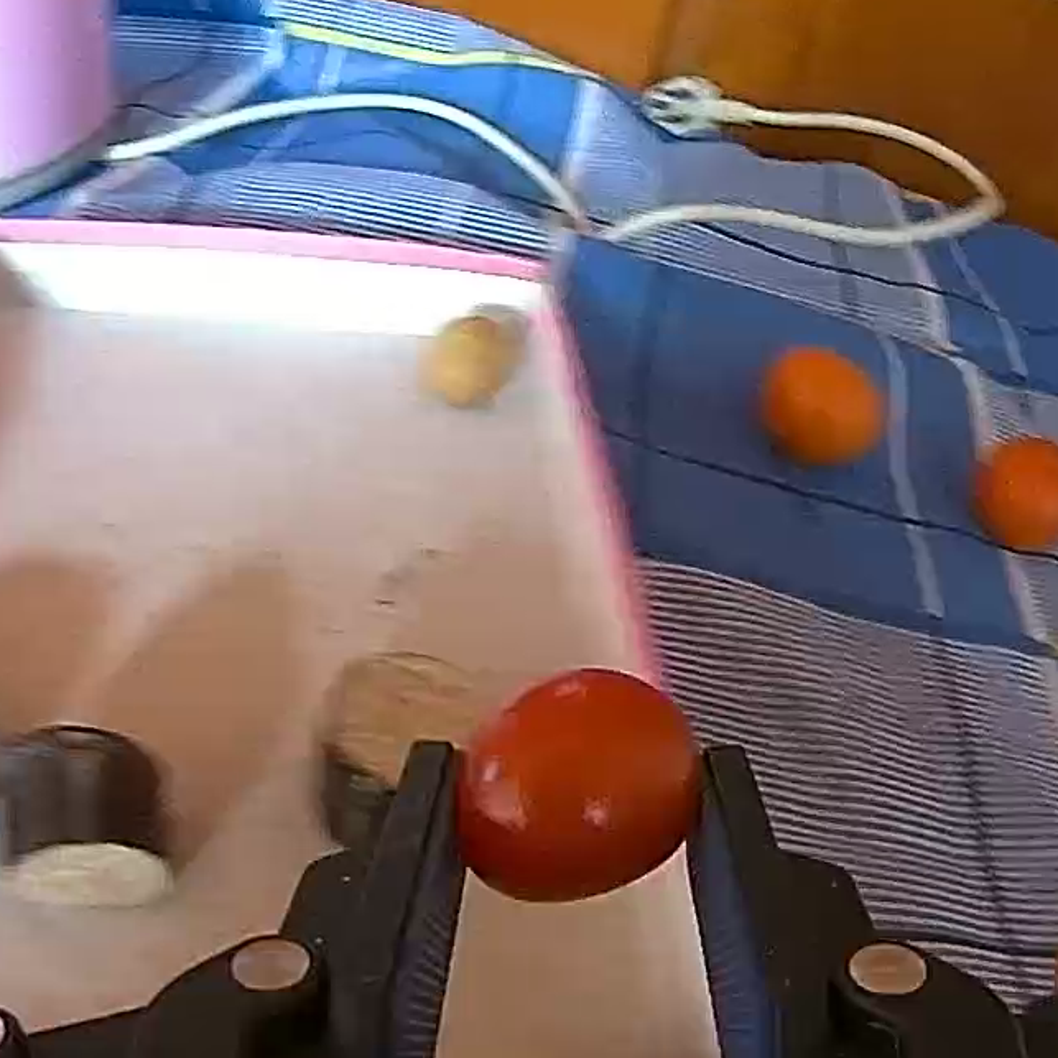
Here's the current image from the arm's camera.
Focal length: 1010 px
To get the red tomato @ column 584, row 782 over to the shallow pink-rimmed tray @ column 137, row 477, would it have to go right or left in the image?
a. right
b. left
b
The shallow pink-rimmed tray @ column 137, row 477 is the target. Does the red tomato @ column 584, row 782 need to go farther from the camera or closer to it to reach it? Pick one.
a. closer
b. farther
b
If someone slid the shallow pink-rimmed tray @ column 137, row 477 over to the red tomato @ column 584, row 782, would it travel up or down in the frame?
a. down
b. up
a
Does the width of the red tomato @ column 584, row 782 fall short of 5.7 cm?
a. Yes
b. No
a
